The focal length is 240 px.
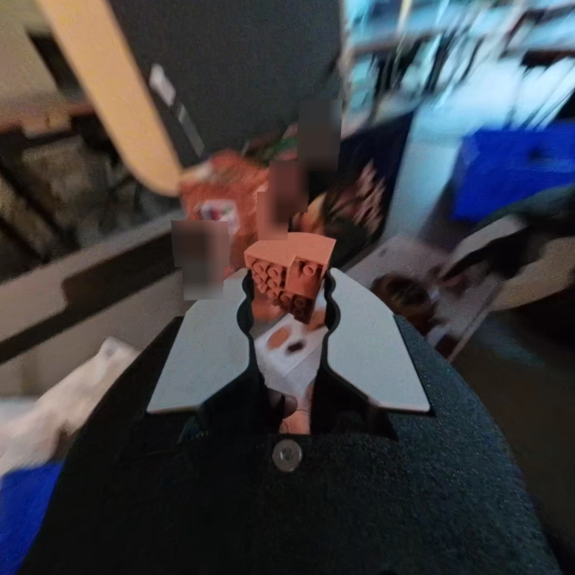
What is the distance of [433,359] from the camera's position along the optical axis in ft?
0.244

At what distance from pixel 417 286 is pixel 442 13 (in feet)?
16.700

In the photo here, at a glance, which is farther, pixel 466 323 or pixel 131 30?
pixel 466 323

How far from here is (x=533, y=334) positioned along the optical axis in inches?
11.27

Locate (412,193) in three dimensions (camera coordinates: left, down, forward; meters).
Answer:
(-0.271, -0.204, 0.522)

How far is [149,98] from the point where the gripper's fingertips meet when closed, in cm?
23.2

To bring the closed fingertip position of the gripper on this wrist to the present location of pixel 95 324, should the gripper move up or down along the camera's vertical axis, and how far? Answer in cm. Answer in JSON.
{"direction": "down", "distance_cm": 6.1}

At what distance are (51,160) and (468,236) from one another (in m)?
4.281

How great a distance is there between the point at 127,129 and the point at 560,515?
490mm

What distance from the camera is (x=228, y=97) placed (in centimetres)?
26.7

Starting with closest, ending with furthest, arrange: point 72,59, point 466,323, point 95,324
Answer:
1. point 72,59
2. point 466,323
3. point 95,324

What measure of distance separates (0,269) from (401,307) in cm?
237.4

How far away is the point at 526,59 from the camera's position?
1.292 metres

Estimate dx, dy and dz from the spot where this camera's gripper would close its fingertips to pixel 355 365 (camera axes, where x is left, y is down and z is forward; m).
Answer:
(-0.020, 0.032, -0.071)

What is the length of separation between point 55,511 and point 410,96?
14.545 feet

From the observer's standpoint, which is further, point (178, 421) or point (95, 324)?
point (95, 324)

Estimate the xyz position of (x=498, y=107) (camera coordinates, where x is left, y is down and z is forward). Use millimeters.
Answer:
(-2435, -2075, 2784)

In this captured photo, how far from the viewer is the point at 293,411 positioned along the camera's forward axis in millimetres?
243

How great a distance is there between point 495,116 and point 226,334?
12.867 feet

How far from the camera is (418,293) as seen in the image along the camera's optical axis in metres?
0.313

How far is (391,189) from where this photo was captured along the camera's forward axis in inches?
14.13

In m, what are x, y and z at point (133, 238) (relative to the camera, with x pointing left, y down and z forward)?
(0.311, -0.099, 0.487)

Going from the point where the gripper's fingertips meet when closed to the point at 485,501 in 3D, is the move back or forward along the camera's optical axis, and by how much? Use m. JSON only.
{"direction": "back", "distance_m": 0.098}

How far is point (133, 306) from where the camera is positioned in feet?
1.196

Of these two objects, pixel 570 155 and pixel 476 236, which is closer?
pixel 476 236

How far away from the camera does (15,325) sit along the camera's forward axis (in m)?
0.354

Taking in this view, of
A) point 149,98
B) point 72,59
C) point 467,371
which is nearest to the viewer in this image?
point 72,59
